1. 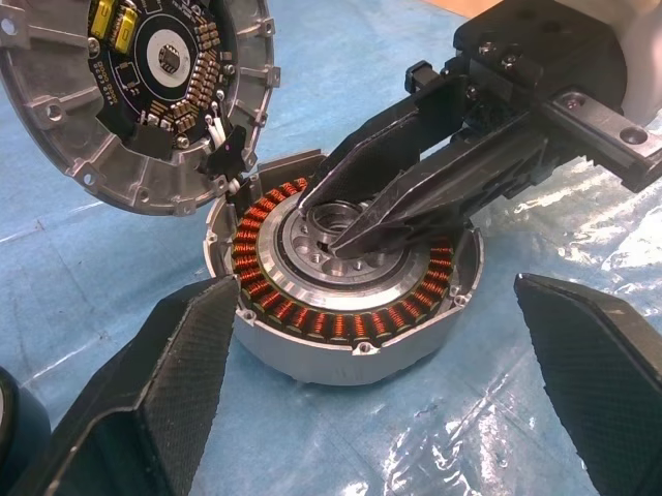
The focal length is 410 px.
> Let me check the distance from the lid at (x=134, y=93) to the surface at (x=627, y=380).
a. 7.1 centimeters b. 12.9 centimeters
b. 12.9 centimeters
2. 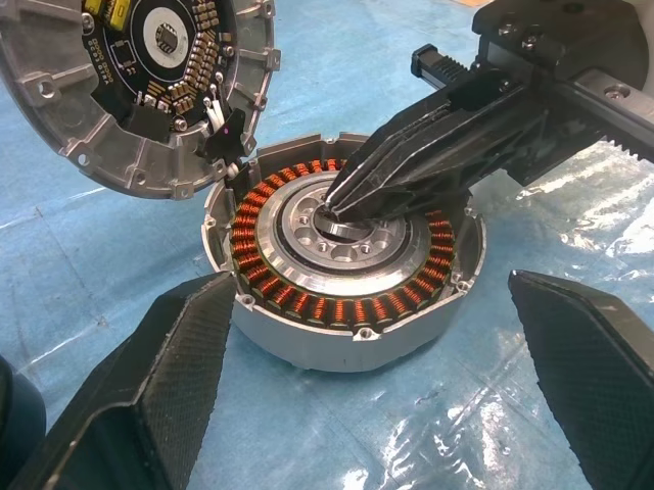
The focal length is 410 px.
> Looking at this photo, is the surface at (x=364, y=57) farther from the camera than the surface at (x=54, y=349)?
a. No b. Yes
b. Yes
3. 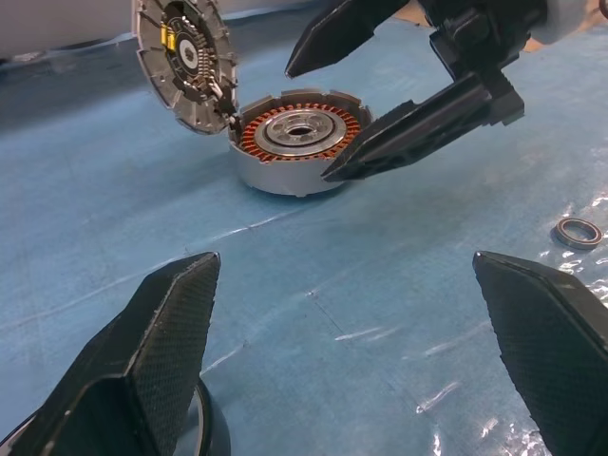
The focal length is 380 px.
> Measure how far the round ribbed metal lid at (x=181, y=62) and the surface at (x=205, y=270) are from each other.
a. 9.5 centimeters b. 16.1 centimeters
b. 16.1 centimeters
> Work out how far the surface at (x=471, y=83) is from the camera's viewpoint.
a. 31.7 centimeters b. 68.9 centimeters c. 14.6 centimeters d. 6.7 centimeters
c. 14.6 centimeters
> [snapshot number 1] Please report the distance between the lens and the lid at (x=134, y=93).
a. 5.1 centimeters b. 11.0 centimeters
b. 11.0 centimeters
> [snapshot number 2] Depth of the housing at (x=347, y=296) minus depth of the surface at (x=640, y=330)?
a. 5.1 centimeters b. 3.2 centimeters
a. 5.1 centimeters
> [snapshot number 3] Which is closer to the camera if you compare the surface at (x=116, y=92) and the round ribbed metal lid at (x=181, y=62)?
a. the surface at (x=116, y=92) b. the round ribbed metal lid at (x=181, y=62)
b. the round ribbed metal lid at (x=181, y=62)
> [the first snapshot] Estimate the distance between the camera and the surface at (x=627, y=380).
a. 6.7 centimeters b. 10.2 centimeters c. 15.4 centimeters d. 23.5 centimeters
a. 6.7 centimeters
